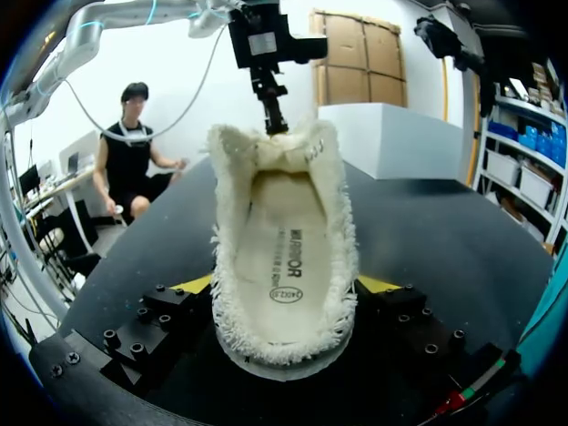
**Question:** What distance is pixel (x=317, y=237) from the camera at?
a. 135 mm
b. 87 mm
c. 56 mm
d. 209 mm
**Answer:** a.

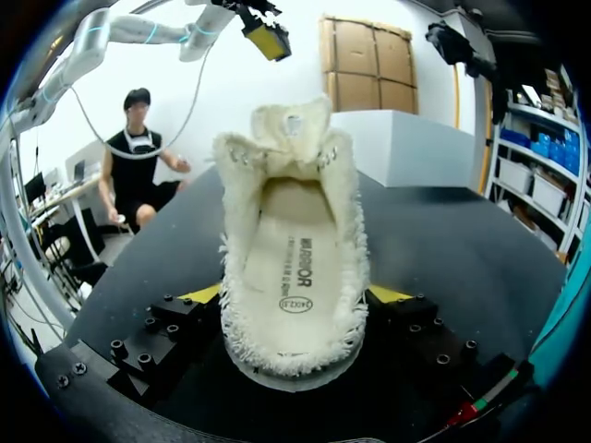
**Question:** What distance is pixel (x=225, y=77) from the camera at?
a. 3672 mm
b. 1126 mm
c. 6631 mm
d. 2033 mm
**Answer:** b.

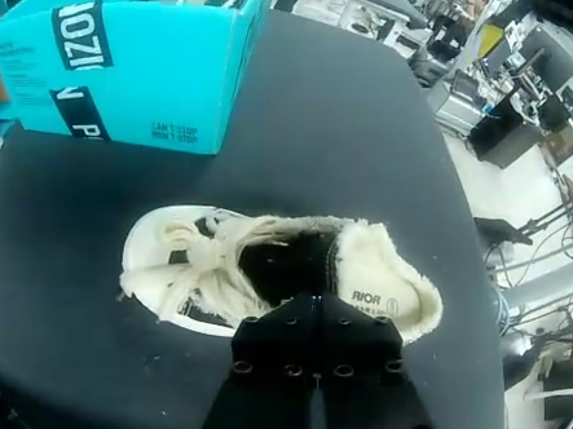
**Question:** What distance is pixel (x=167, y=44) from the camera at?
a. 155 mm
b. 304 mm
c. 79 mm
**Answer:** a.

